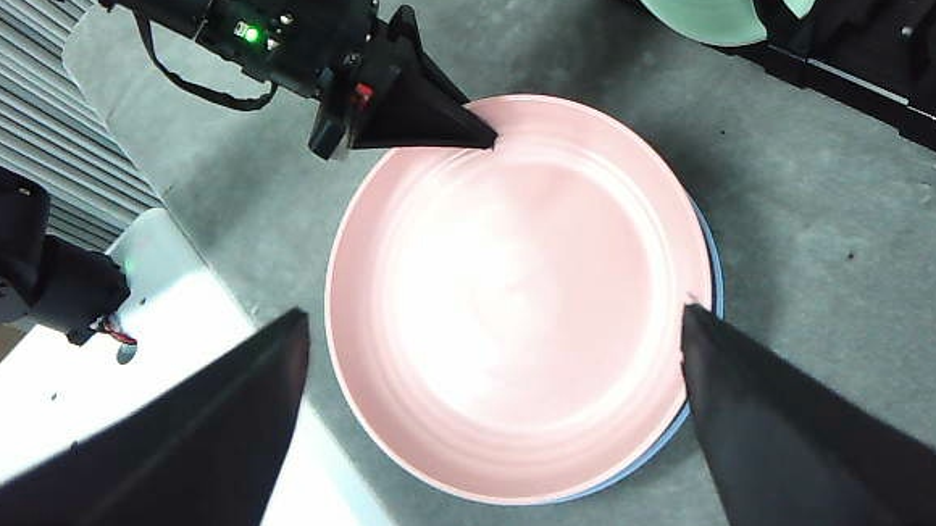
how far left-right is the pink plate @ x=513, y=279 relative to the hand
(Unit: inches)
0.5 in to the right, roughly.
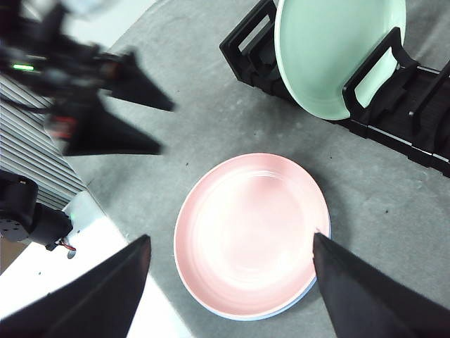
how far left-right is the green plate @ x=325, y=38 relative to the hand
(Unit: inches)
4.5 in to the right, roughly.
